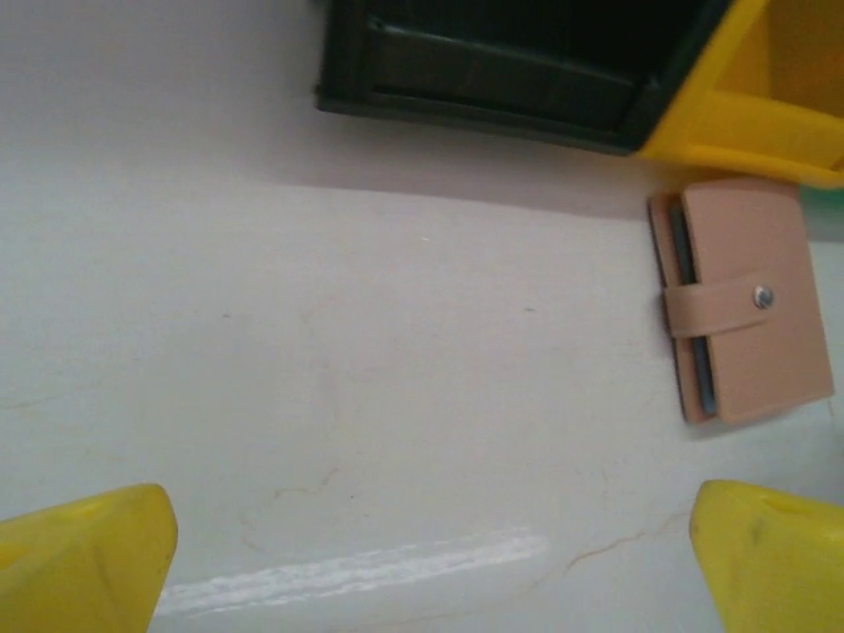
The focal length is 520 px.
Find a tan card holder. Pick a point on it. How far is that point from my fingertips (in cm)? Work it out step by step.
Where the fingertips would meet: at (431, 508), depth ≈ 9.4 cm
Tan card holder: at (743, 309), depth ≈ 21.8 cm
Ahead = object depth - fingertip depth = 21.8 - 9.4 = 12.4 cm
Right of the fingertips ≈ 13.4 cm
Down from the fingertips ≈ -3.8 cm
Total distance = sqrt(ahead^2 + right^2 + down^2) = sqrt(12.4^2 + 13.4^2 + (-3.8)^2) = 18.6 cm
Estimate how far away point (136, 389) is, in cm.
15.8
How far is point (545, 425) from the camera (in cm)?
20.7
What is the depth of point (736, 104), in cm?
18.7
